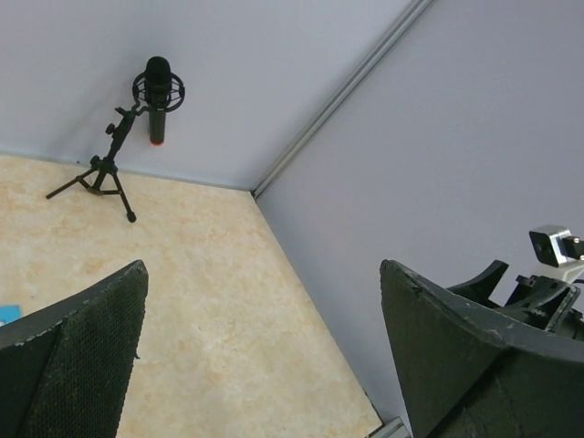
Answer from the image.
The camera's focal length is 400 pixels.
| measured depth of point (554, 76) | 31.2 in |
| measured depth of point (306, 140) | 44.6 in |
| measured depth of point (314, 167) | 44.3 in |
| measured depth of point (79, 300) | 3.9 in |
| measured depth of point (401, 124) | 38.4 in |
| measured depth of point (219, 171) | 42.7 in |
